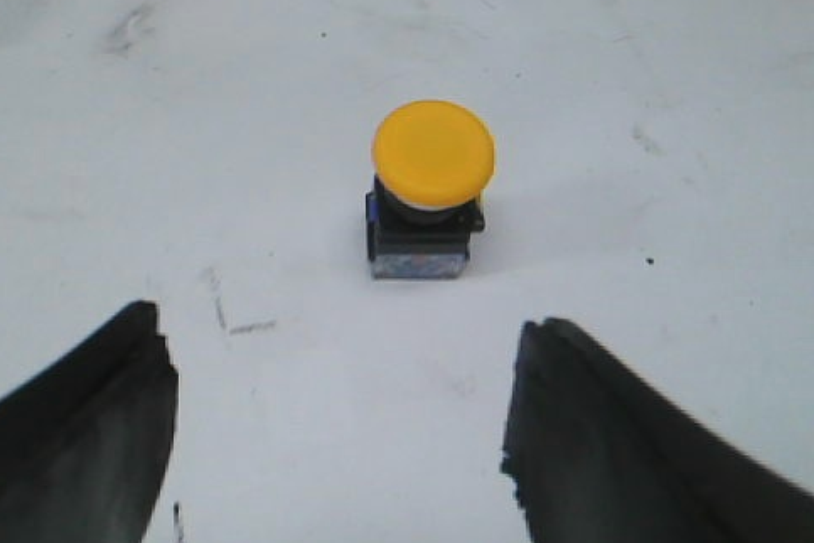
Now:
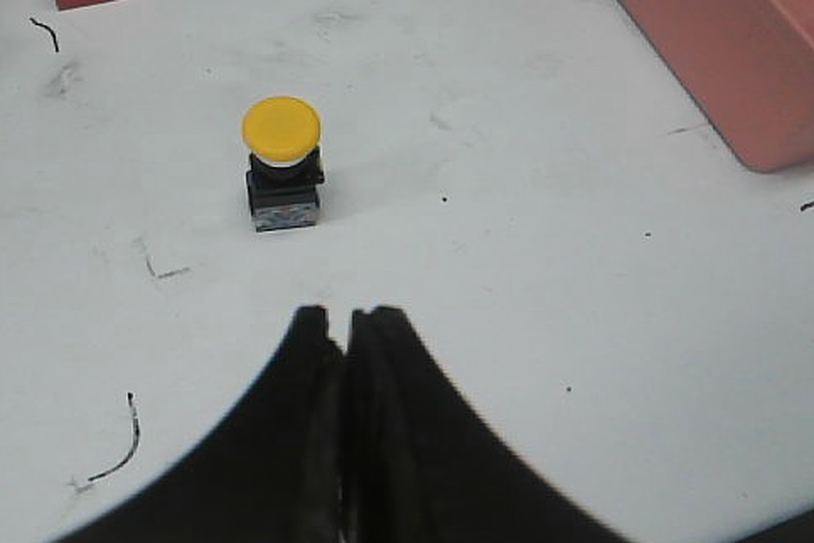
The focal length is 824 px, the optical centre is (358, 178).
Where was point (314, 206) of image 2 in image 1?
[462, 258]
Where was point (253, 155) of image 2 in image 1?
[384, 185]
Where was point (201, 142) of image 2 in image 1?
[305, 137]
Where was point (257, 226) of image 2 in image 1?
[374, 272]
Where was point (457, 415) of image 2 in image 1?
on the gripper
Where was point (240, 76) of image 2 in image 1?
[366, 46]
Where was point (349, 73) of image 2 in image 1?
[519, 55]
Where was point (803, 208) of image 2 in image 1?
out of view
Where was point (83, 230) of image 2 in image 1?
[133, 251]
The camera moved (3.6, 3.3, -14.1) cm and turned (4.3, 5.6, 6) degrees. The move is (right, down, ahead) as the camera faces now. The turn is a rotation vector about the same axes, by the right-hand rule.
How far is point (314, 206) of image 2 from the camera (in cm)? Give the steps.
Same point in image 1: (462, 258)
Lens distortion: small
Without the rotation = (462, 258) rotated by (-4.3, -5.6, -6) degrees = (393, 313)
Parallax in y = 313 − 206 = 107 px
Pixels from centre = 313 − 178 = 135 px
Depth = (focal length × move down − pixels from centre × move ahead) / parallax = (824 × 3.3 − 135 × (-14.1)) / 107 = (2719.2 − (-1903.5)) / 107 = 4622.7 / 107 = 43.2 cm
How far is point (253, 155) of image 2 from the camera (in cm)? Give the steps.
Same point in image 1: (384, 185)
Lens distortion: small
Without the rotation = (384, 185) rotated by (-4.3, -5.6, -6) degrees = (307, 248)
Parallax in y = 248 − 155 = 93 px
Pixels from centre = 248 − 178 = 70 px
Depth = (focal length × move down − pixels from centre × move ahead) / parallax = (824 × 3.3 − 70 × (-14.1)) / 93 = (2719.2 − (-987)) / 93 = 3706.2 / 93 = 39.9 cm
